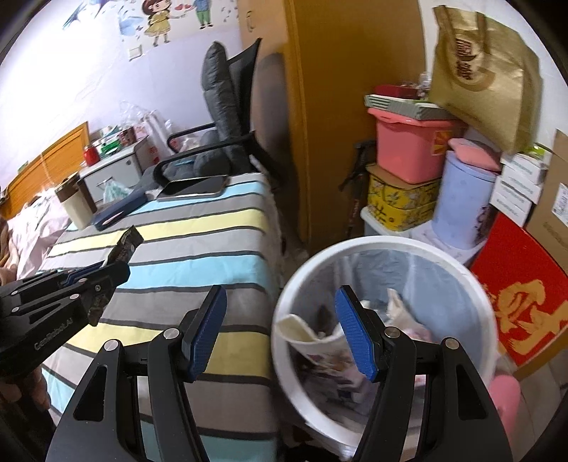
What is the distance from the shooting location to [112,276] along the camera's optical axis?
0.129 metres

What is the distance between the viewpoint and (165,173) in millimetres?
696

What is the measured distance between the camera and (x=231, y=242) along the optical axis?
287 millimetres

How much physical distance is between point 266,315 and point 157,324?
0.397ft

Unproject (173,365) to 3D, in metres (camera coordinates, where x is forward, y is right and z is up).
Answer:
(0.057, -0.035, -0.043)

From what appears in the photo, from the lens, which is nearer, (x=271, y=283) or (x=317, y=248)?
(x=271, y=283)

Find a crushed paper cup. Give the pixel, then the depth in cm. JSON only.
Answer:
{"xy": [320, 341], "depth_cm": 14.3}

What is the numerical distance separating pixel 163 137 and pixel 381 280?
1.169m

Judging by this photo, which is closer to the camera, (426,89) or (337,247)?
(337,247)

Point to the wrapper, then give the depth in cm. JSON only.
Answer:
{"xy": [124, 245], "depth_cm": 15.0}

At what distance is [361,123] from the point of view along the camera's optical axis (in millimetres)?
599

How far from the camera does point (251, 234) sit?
298 mm

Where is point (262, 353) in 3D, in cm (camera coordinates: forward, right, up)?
(17.3, -1.4, -10.4)

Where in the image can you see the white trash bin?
(472, 284)

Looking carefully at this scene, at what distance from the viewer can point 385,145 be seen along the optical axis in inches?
22.82

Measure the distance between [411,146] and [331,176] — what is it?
0.288 metres

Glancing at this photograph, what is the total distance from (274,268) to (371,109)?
55.9cm

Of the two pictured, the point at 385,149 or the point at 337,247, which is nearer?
the point at 337,247

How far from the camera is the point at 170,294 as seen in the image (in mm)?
227

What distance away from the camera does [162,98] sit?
973 mm
